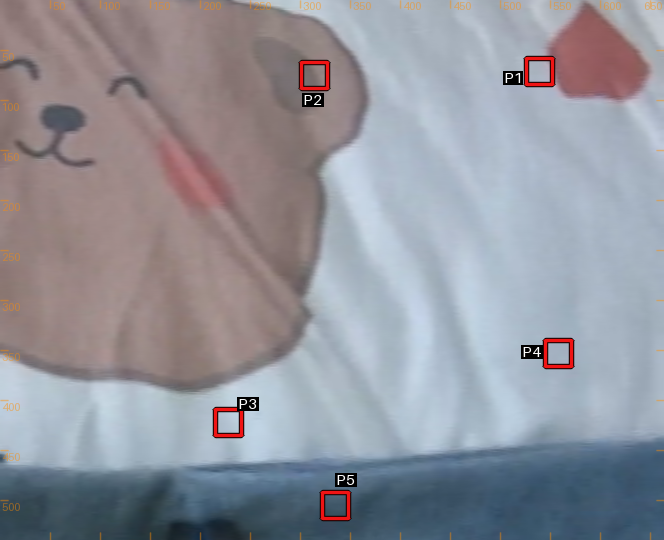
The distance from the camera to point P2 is 9.9 inches.
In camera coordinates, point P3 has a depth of 7.1 inches.
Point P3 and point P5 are 1.6 inches apart.
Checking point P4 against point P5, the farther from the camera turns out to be point P4.
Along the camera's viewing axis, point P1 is 11.6 inches out.
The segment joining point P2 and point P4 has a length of 5.3 inches.
